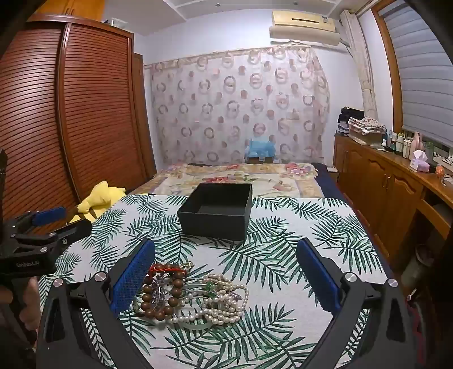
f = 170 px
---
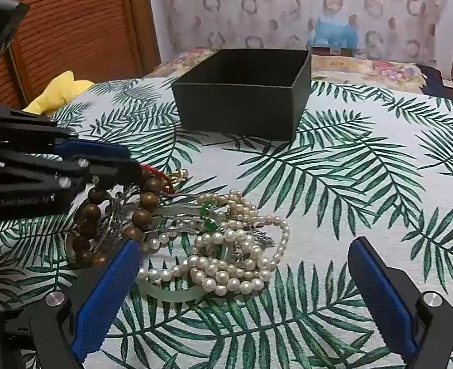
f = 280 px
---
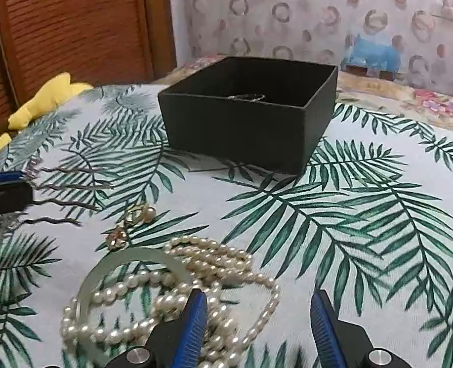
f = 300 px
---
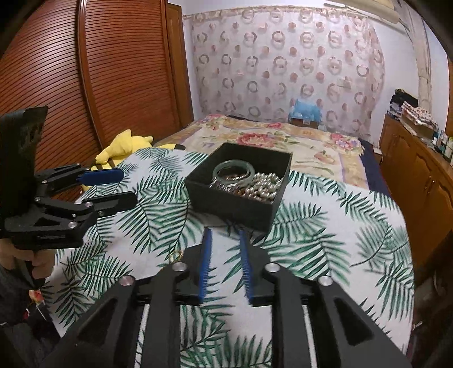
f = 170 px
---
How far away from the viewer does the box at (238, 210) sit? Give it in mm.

224 millimetres.

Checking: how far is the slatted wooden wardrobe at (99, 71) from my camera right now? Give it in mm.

603 millimetres.

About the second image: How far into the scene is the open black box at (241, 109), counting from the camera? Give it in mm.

262 millimetres.

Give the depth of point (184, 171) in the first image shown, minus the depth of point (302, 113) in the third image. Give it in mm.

1324 millimetres.

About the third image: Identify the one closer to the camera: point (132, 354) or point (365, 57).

Point (132, 354).

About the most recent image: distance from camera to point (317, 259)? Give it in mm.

185 millimetres.

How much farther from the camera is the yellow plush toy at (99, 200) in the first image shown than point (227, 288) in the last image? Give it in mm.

481 millimetres.

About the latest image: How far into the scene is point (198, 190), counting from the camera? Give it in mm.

235 millimetres.

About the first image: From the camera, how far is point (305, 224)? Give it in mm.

332 millimetres.

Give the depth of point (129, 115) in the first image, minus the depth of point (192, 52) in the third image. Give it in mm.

-1136 millimetres.

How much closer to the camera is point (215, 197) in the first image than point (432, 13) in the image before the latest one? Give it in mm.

941 millimetres.

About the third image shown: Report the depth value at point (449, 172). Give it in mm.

219 millimetres.

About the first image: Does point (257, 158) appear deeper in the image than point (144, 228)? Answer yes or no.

Yes.

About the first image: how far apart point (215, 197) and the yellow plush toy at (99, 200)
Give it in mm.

610 millimetres.

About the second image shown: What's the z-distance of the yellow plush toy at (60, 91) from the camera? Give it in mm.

673 millimetres.

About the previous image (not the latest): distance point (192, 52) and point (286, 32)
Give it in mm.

792 millimetres.

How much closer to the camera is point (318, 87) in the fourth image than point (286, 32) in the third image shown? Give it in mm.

452 millimetres.

